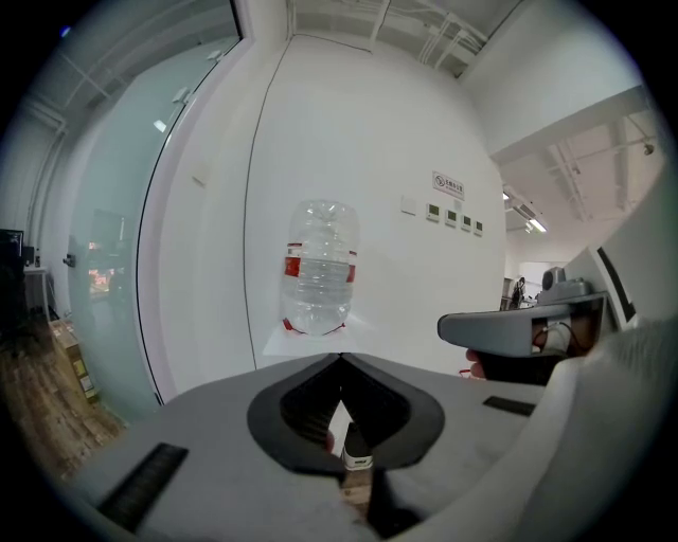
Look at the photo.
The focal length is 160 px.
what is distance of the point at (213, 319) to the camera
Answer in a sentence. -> I'd estimate 61.9 cm.
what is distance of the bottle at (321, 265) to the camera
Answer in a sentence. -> I'd estimate 46.5 cm.
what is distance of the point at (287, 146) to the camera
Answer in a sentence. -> I'd estimate 63.8 cm.
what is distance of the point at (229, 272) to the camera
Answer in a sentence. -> I'd estimate 62.8 cm.
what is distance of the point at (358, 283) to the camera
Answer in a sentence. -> I'd estimate 74.3 cm.
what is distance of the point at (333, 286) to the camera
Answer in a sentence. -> I'd estimate 47.8 cm.
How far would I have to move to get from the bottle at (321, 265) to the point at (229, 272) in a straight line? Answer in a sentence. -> They're about 46.8 cm apart.
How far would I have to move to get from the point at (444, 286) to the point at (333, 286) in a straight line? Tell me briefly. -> Around 71.8 cm, point to point.
